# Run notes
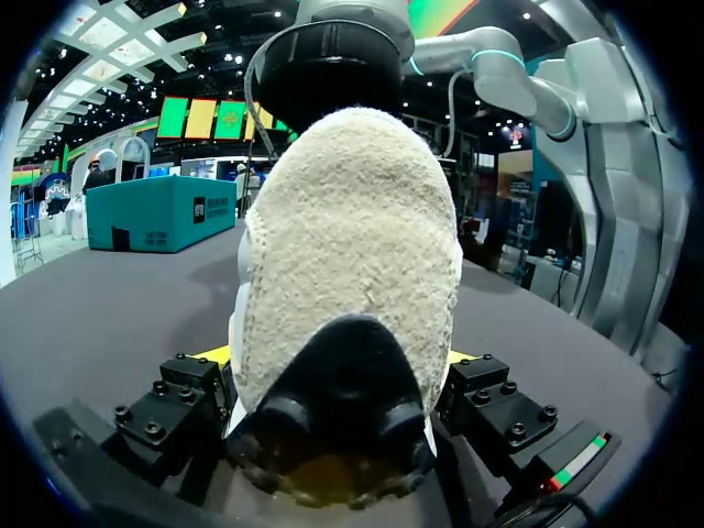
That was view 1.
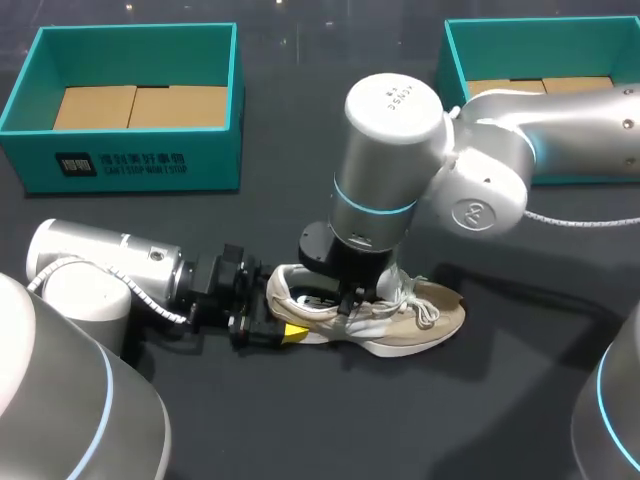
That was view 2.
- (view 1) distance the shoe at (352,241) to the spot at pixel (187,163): 610.6cm.
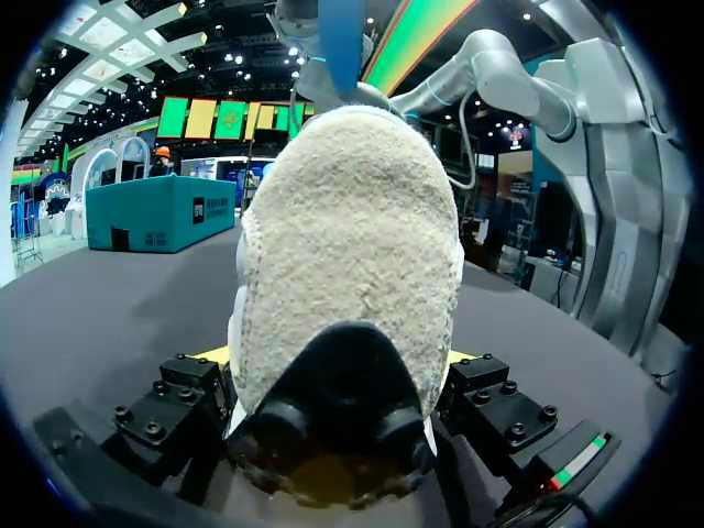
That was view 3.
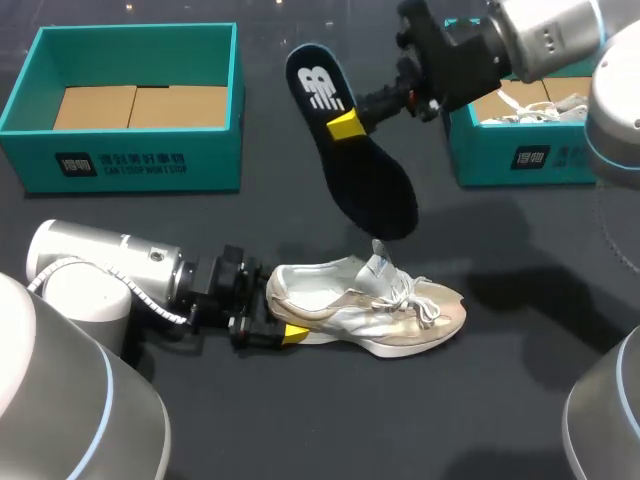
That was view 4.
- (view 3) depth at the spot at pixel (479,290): 30.1cm.
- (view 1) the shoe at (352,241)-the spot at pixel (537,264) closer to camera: The shoe at (352,241).
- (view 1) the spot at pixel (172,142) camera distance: 402.5cm.
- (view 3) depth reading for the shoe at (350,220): 6.0cm.
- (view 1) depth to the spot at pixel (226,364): 7.5cm.
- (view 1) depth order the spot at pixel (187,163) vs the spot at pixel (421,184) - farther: The spot at pixel (187,163).
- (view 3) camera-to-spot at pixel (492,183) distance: 270.2cm.
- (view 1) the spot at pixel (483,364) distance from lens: 6.9cm.
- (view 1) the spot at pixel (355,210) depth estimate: 6.0cm.
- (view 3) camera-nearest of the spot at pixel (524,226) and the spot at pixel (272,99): The spot at pixel (524,226).
